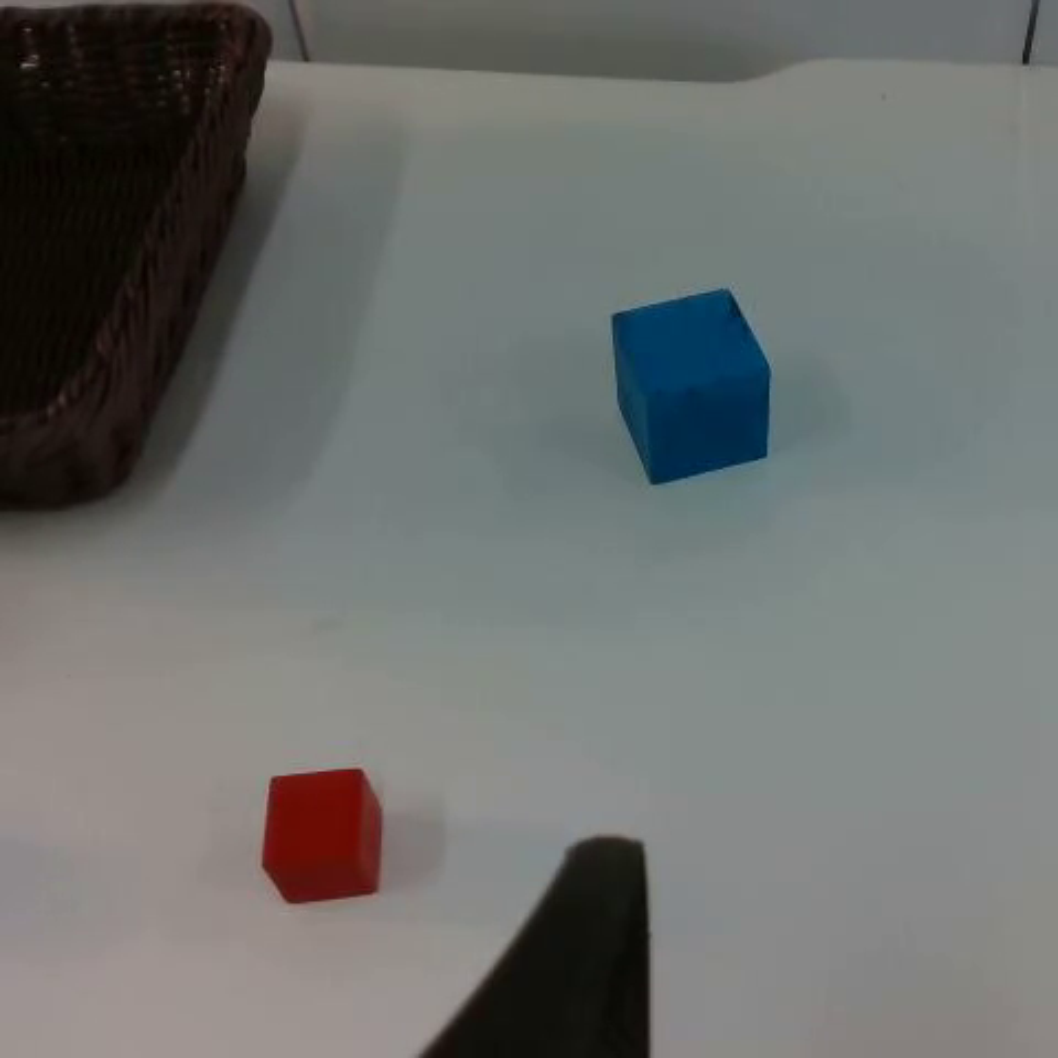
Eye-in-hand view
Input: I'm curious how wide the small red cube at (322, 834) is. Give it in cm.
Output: Probably around 3.6 centimeters.
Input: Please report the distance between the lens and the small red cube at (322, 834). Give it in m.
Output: Roughly 0.400 meters.
